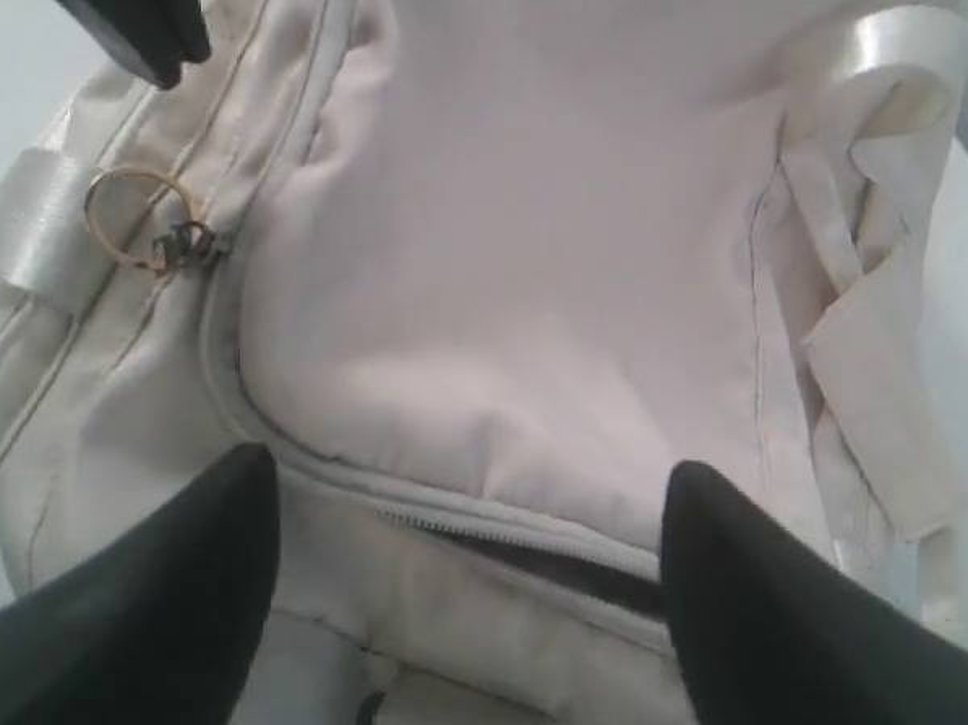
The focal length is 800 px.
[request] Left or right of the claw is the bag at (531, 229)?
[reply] Right.
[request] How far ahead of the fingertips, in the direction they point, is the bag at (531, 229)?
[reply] 17 cm.
